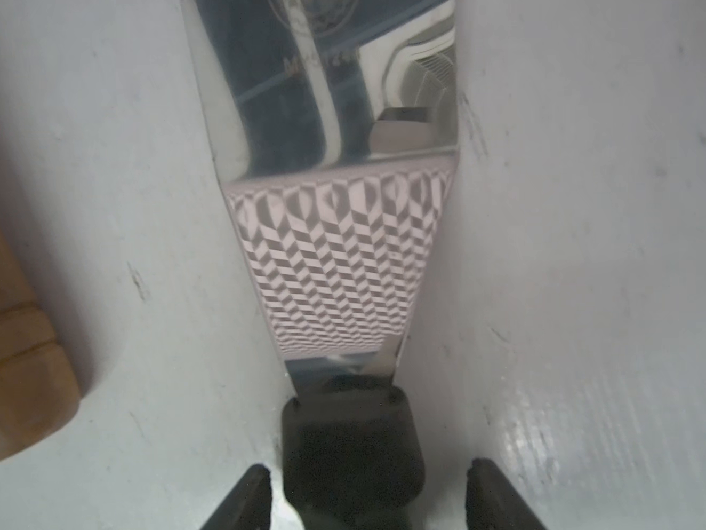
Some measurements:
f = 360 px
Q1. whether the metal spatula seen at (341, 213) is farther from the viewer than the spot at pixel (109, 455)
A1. No.

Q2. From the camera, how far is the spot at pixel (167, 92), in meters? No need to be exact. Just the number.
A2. 0.09

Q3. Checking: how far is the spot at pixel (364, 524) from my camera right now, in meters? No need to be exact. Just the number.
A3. 0.07

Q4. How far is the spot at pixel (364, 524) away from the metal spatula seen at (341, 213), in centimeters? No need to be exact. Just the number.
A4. 6

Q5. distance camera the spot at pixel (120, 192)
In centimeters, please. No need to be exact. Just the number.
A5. 10

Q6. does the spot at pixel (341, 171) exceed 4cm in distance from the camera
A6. Yes.

